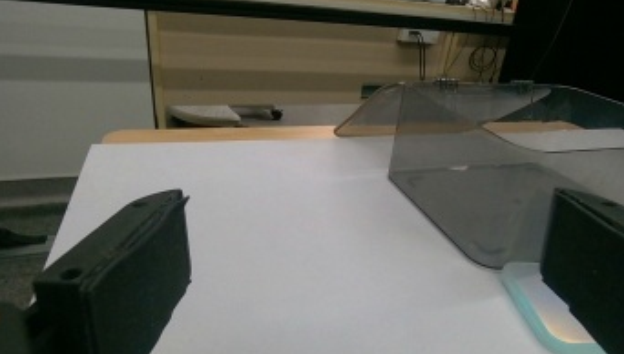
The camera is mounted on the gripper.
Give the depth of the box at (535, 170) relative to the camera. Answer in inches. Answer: 10.0in
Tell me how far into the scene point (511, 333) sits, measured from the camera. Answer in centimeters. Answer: 23.6cm
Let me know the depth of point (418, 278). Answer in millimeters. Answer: 273mm
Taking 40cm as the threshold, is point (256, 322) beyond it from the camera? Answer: Nope
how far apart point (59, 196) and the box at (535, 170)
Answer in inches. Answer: 61.0in
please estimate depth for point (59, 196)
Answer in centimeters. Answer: 140.2cm
